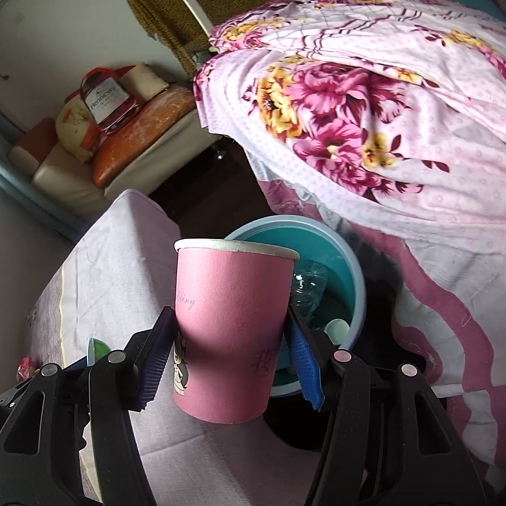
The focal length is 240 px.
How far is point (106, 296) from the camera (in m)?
0.347
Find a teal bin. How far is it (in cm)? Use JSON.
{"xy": [355, 280], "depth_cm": 23.5}
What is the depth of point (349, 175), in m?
0.219
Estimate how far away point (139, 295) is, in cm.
30.4
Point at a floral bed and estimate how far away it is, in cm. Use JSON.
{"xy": [390, 117], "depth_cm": 16.5}
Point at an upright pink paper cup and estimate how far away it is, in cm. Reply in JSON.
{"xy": [232, 331], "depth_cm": 9.5}
